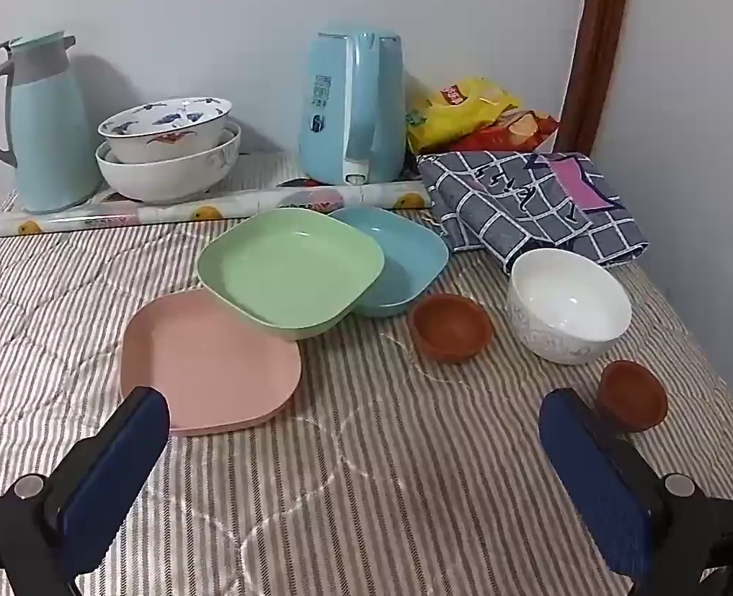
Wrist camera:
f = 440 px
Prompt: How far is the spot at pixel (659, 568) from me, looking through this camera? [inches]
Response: 1.9 in

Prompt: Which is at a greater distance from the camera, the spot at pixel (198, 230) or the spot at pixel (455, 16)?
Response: the spot at pixel (455, 16)

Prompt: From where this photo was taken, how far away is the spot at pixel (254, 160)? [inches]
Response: 24.6 in

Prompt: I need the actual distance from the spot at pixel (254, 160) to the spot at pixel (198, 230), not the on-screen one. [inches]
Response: 7.6 in

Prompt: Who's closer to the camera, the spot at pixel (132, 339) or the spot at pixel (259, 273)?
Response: the spot at pixel (132, 339)

